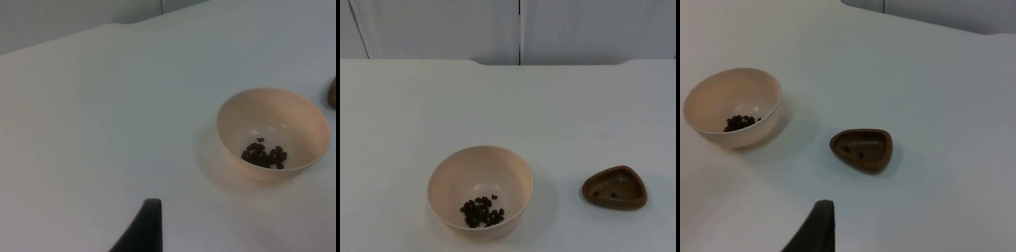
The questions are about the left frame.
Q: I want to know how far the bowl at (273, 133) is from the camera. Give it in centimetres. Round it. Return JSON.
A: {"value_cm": 50}
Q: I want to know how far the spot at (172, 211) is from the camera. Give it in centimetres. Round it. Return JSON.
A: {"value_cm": 43}
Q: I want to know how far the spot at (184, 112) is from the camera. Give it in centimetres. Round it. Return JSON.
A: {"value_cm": 55}
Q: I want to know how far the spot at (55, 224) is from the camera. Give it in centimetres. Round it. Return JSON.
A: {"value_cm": 43}
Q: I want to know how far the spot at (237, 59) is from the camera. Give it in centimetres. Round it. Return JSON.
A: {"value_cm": 63}
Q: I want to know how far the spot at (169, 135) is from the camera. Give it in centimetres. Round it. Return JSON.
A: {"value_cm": 52}
